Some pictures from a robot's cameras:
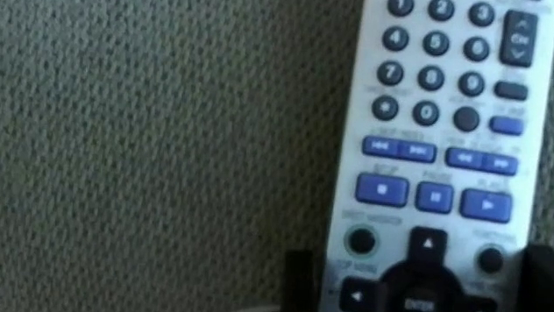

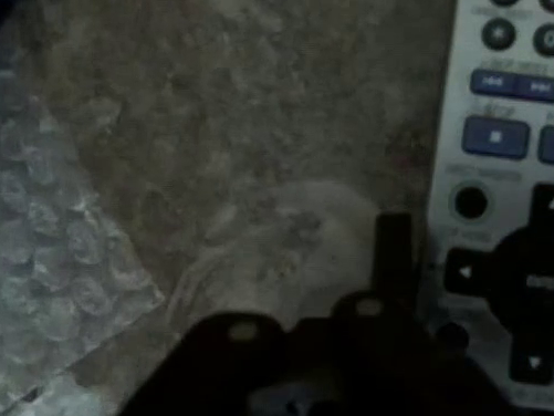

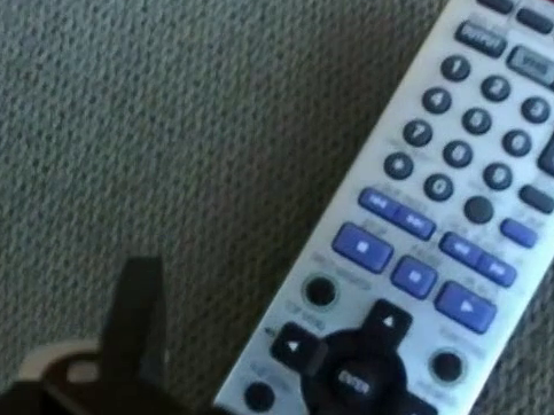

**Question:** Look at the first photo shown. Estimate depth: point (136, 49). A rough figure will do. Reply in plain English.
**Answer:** Roughly 20 centimetres.

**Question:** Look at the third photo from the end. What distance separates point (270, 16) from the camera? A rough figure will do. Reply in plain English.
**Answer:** I'd say 20 centimetres.

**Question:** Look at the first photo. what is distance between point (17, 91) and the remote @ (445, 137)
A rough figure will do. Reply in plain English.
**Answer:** About 13 centimetres.

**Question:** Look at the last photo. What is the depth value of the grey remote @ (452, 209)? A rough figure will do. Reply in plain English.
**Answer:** That's 21 centimetres.

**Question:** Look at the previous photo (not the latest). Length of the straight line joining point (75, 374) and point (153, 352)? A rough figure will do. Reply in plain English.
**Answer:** My estimate is 2 centimetres.

